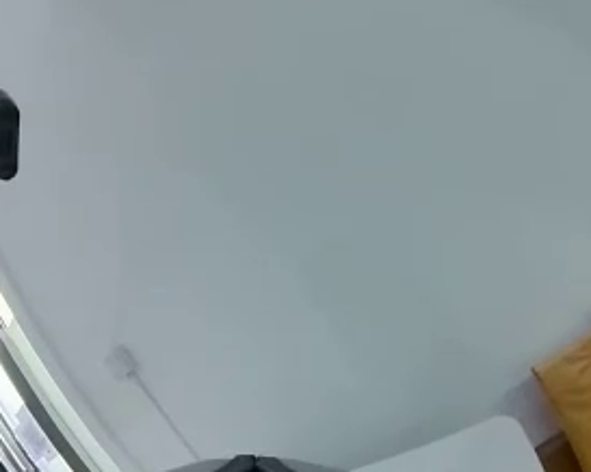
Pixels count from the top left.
**camera to point 496,341 longer than camera to point 193,16? Return JSON.**
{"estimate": false}

**Along the viewing direction, how far away is point 265,252? I need it in m. Return JSON.**
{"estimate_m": 0.692}

**What's the camera depth reading for point 466,263? I need it in m. Return JSON.**
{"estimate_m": 0.594}

**What depth would a depth sensor at the camera report for point 7,315? I need it in m. Return JSON.**
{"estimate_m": 1.560}

**What is the distance between the camera and point 180,405? I need it in m. Return JSON.**
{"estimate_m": 0.780}

**How far into the scene is point 29,306, counting from the camera? I need it in m. Return JSON.**
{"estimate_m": 0.919}

**Checking: how far is point 7,315 from point 466,263? I need it in m. Return JSON.**
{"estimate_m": 2.344}

